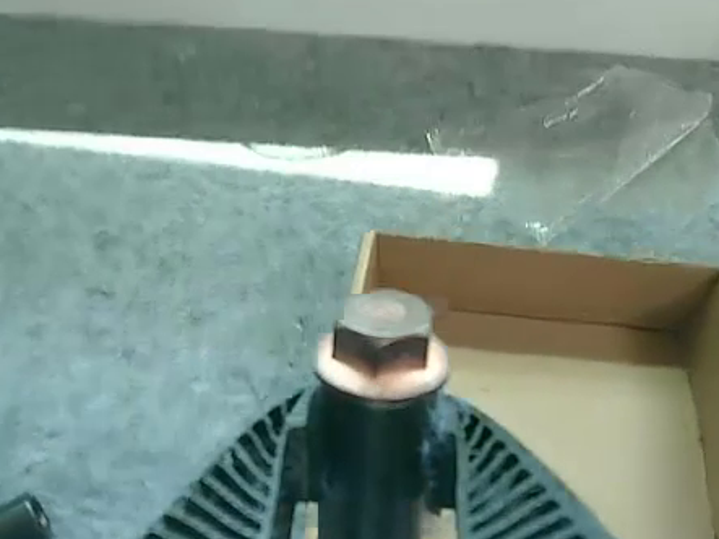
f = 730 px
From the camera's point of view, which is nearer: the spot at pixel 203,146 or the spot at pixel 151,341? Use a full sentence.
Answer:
Of the spot at pixel 151,341 and the spot at pixel 203,146, the one nearer the lens is the spot at pixel 151,341.
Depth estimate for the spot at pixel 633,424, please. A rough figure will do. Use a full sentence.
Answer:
From the viewpoint of this photo, the spot at pixel 633,424 is 295 millimetres away.
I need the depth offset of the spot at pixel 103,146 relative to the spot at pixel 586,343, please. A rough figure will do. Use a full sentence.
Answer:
How much farther the spot at pixel 103,146 is than the spot at pixel 586,343 from the camera: 73 millimetres.
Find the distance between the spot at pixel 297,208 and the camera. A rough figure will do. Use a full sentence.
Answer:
The estimated depth of the spot at pixel 297,208 from the camera is 367 millimetres.
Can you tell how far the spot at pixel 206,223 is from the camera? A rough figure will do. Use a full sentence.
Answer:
From the lens, the spot at pixel 206,223 is about 361 millimetres away.
